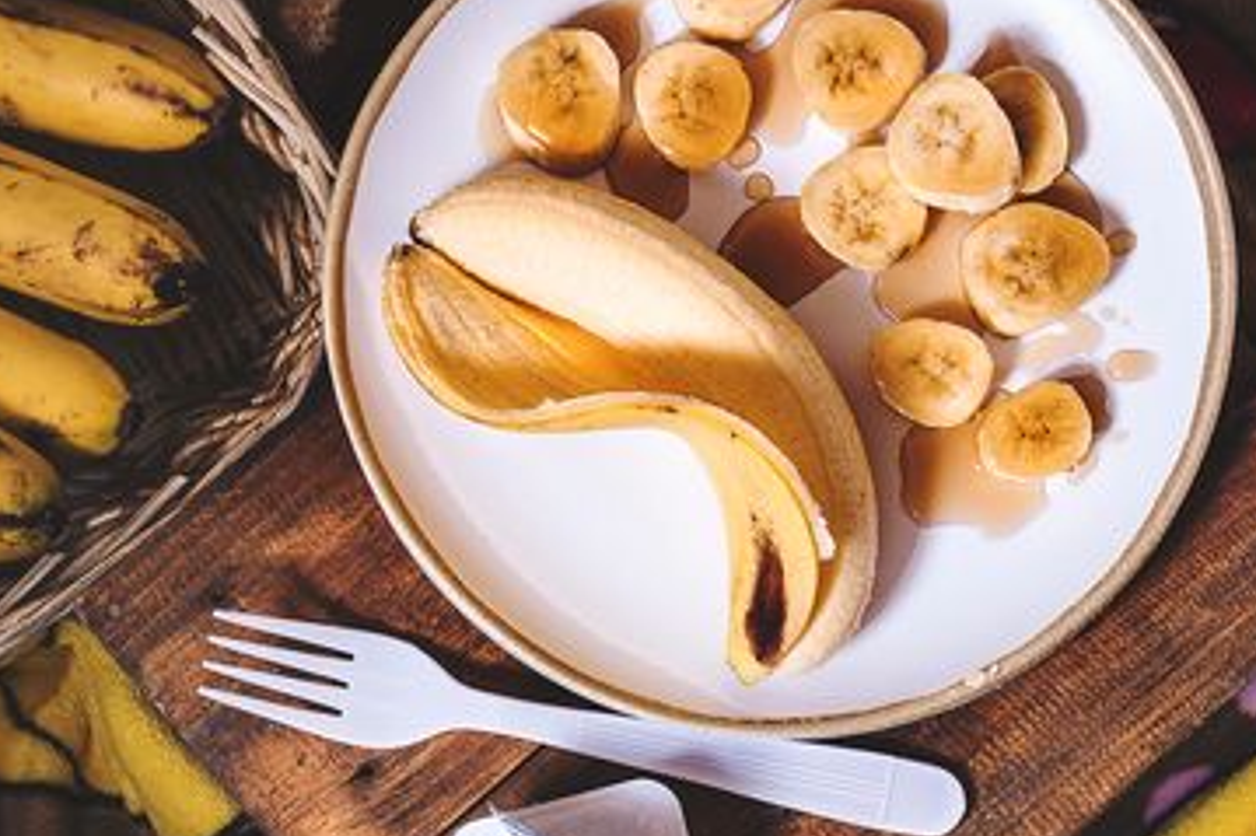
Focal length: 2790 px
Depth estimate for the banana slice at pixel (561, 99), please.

Close to 0.588m.

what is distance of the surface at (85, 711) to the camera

The camera is 0.708m from the surface at (85, 711).

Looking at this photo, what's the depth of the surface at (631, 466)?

Close to 0.601m.

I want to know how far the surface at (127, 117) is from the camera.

0.577m.

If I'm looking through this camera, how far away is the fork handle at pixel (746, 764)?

0.608m.

